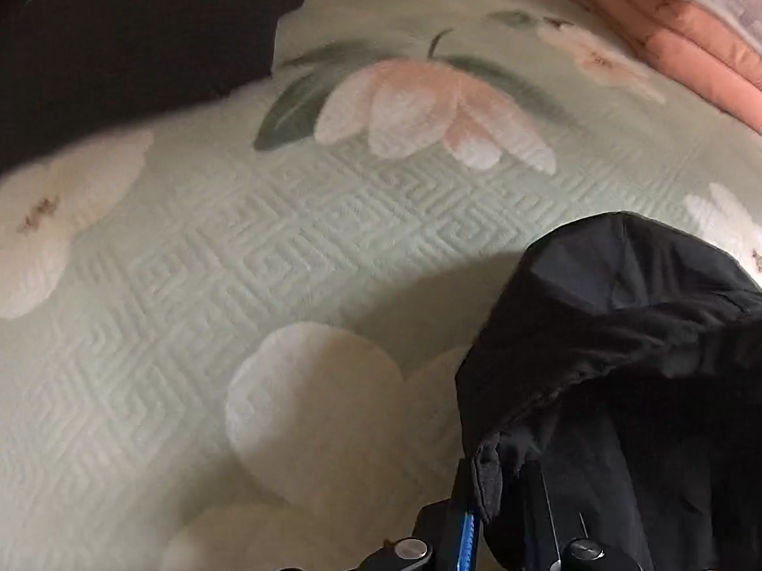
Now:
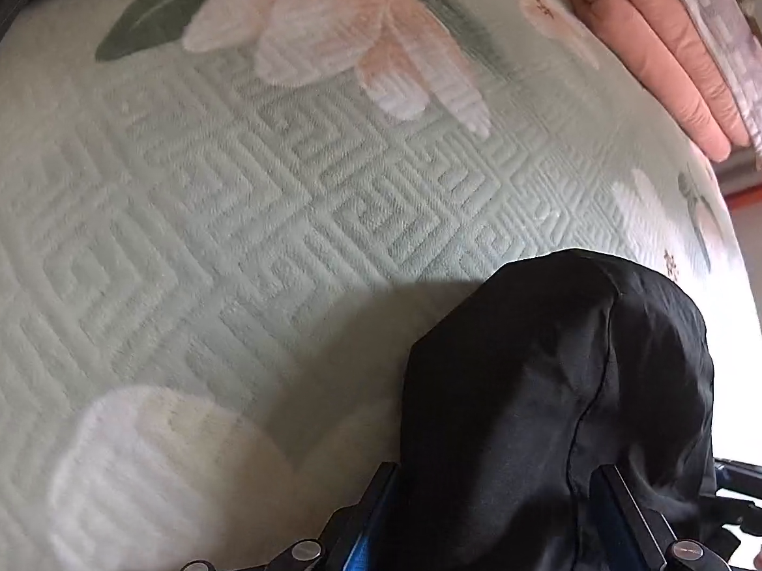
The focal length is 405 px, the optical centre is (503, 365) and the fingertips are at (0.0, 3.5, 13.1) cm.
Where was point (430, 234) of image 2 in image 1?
[510, 241]
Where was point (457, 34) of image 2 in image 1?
[520, 100]
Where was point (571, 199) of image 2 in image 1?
[640, 211]
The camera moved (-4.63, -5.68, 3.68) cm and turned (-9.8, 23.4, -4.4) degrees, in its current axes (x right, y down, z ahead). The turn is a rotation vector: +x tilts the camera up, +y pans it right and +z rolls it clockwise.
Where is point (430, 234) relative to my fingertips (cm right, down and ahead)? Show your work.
Match in image 1: (510, 241)
Lens distortion: small
Without the rotation = (510, 241) rotated by (9.8, -23.4, 4.4) degrees = (344, 140)
Parallax in y = 140 - 234 = -94 px
Pixels from centre = 140 - 365 = -225 px
Depth = (focal length * move down - pixels from centre * move ahead) / parallax = (405 * (-5.68) - (-225) * 3.68) / (-94) = (-2300.4 - (-828)) / (-94) = -1472.4 / (-94) = 15.7 cm
Right of the camera ~ -3.0 cm
Down from the camera ~ -5.3 cm
Offset = (right, down, depth) - fingertips = (-3.0, -5.3, 15.7) - (0.0, 3.5, 13.1) = (-3.0, -8.8, 2.6) cm
Between the fingers? no
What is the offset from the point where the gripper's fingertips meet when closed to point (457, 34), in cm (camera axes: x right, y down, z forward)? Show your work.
Match in image 1: (520, 100)
Lens distortion: too large to triangulate
Depth ~ 19.8 cm
Right of the camera ~ -3.0 cm
Down from the camera ~ -21.8 cm
Offset = (right, down, depth) - fingertips = (-3.0, -21.8, 19.8) - (0.0, 3.5, 13.1) = (-3.0, -25.3, 6.7) cm
Between the fingers? no
